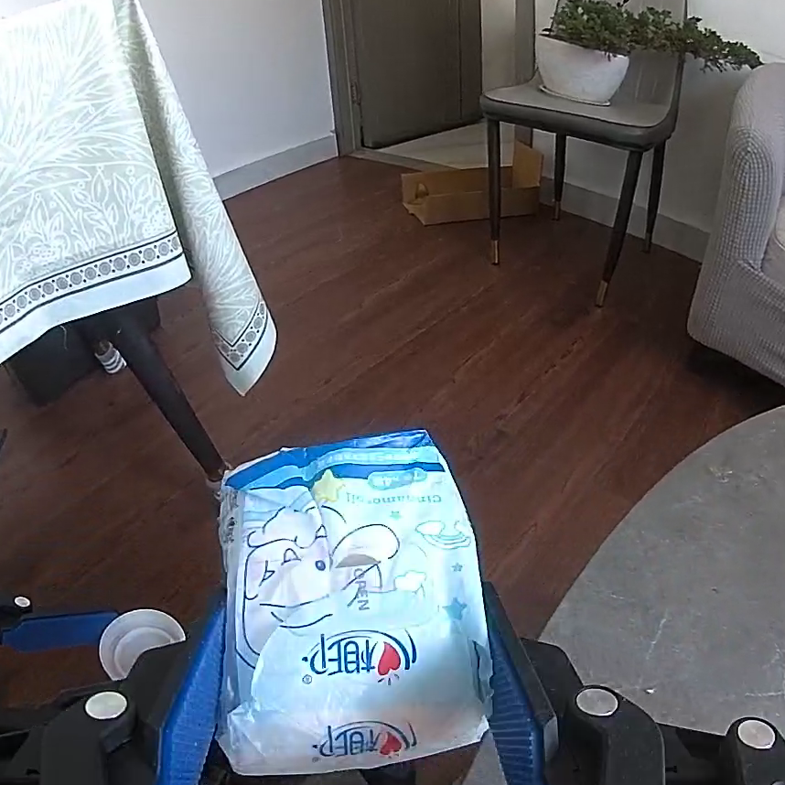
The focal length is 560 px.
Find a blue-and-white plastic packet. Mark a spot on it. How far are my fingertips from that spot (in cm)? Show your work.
Where the fingertips would meet: pixel (354, 604), depth ≈ 12.9 cm
Blue-and-white plastic packet: pixel (359, 627), depth ≈ 10.4 cm
Ahead = object depth − fingertip depth = 10.4 − 12.9 = -2.5 cm
Right of the fingertips ≈ 0.1 cm
Down from the fingertips ≈ -0.3 cm
Straight-line distance = √(ahead² + right² + down²) = √((-2.5)² + 0.1² + (-0.3)²) = 2.5 cm
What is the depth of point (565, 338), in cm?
109.3
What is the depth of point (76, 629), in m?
0.21
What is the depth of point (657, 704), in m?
0.13
